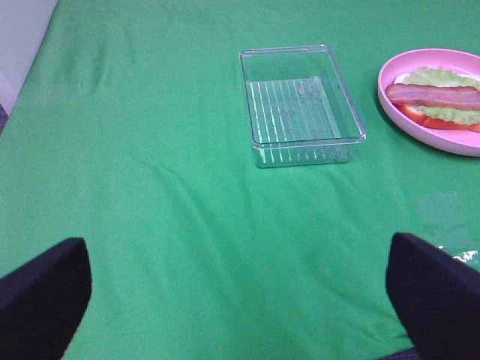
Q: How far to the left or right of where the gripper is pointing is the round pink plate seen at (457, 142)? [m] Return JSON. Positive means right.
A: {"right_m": 0.267}
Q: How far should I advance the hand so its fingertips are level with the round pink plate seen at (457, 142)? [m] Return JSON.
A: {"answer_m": 0.322}
